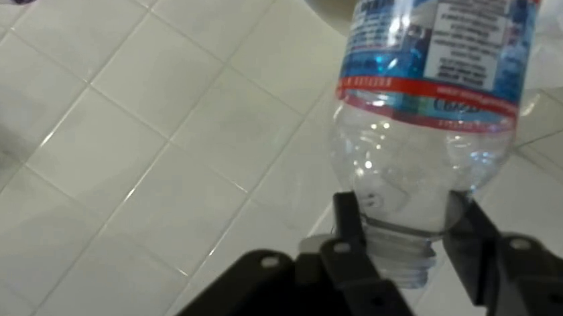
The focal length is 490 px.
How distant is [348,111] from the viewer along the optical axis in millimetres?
152

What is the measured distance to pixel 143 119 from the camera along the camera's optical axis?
1.854 ft

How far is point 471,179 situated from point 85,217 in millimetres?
488

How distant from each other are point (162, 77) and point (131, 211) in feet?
0.51

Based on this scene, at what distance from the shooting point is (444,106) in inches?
5.25

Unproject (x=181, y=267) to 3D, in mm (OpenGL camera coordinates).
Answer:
(-107, -118, -536)

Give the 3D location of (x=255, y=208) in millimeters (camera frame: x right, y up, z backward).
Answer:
(-28, -56, -545)

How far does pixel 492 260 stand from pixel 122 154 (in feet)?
1.61

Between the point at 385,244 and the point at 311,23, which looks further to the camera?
the point at 311,23

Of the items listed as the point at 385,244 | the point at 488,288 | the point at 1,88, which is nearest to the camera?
the point at 488,288

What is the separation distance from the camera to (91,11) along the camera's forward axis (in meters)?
0.59

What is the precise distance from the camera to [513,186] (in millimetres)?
549

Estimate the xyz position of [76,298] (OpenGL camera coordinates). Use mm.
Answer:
(-216, -148, -534)

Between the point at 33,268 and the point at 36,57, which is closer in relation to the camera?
the point at 33,268

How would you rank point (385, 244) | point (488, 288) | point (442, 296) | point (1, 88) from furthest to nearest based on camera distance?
point (1, 88) → point (442, 296) → point (385, 244) → point (488, 288)

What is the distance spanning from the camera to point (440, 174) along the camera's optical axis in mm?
141

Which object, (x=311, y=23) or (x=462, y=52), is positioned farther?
(x=311, y=23)

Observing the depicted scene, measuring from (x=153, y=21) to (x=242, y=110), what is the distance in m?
0.15

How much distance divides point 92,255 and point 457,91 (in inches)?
19.43

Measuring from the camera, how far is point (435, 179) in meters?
0.14

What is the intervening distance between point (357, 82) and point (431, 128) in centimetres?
2.7

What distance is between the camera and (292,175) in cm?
55.1

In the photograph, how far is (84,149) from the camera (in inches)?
22.03
